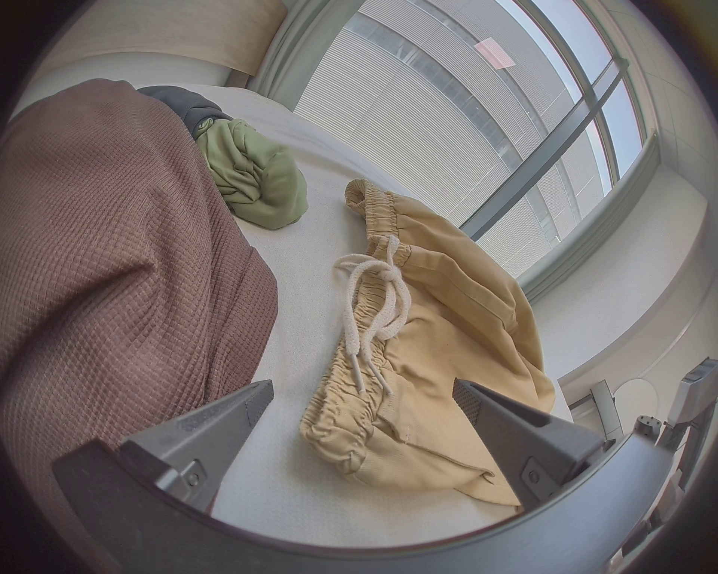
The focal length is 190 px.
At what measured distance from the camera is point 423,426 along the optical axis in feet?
0.310

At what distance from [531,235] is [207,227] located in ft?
6.186

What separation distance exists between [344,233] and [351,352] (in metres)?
0.143

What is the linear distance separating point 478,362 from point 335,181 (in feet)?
1.060

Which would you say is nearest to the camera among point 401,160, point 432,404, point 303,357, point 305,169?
point 303,357

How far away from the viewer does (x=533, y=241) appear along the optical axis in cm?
124.4

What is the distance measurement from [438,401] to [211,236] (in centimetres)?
17.9

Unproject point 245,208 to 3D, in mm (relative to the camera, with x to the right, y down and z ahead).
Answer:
(-87, -61, 129)

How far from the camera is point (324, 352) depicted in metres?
0.108

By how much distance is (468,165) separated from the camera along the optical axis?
997mm

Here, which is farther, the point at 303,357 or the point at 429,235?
the point at 429,235

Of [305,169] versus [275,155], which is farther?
[305,169]

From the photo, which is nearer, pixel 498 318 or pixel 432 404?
pixel 432 404

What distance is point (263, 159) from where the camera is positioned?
126 millimetres

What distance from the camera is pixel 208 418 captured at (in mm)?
45

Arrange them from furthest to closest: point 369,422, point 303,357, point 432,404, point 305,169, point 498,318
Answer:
1. point 305,169
2. point 498,318
3. point 432,404
4. point 303,357
5. point 369,422

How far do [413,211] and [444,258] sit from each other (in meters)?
0.055

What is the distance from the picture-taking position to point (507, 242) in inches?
50.79

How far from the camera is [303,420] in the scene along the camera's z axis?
0.068 m

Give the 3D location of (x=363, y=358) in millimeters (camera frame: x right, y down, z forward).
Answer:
(2, 36, 97)

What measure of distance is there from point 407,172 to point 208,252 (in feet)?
4.099

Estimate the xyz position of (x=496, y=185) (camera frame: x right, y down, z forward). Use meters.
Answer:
(0.938, -0.707, 1.064)

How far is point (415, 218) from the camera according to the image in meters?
0.173
